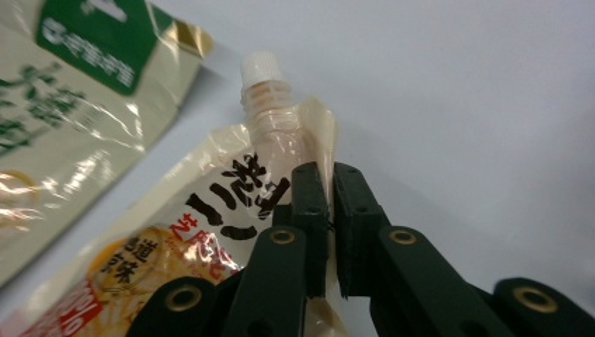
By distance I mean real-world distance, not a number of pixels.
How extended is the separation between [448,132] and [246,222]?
11.9 cm

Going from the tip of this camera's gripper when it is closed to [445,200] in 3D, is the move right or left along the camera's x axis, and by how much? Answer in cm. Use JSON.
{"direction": "right", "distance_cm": 6.1}

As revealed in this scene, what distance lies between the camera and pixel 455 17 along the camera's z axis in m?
0.203

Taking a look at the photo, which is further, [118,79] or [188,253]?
[118,79]

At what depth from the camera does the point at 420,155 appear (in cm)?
15.3

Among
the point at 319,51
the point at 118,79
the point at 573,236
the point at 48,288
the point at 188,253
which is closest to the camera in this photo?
the point at 188,253

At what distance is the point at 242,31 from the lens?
18.8cm

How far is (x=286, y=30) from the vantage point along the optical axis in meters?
0.190

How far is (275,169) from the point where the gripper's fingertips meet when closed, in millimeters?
19

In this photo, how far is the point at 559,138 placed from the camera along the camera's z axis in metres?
0.162

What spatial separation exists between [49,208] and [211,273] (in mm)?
87

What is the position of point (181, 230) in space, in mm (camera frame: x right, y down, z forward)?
(-36, 20, 96)

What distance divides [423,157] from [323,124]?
0.074m

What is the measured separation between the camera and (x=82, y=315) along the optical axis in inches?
3.41

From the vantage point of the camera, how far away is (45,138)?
0.140m

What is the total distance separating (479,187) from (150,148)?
0.523 feet

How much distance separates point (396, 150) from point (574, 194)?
0.286 ft

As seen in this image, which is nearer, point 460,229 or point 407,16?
point 460,229

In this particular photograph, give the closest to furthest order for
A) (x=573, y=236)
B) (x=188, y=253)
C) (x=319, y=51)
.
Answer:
(x=188, y=253), (x=573, y=236), (x=319, y=51)

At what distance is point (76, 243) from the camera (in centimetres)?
12.5

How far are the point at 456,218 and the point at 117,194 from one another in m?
0.154

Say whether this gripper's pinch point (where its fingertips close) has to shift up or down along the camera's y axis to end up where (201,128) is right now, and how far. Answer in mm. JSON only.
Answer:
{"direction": "up", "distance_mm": 27}

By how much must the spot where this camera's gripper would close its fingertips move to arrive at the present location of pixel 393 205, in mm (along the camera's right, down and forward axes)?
(35, 11, 27)

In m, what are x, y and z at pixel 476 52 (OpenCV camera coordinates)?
(0.112, -0.072, 0.189)

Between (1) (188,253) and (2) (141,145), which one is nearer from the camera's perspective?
(1) (188,253)

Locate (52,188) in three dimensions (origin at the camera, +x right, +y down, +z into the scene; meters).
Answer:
(-0.105, 0.009, 0.130)

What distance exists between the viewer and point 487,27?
0.200 metres
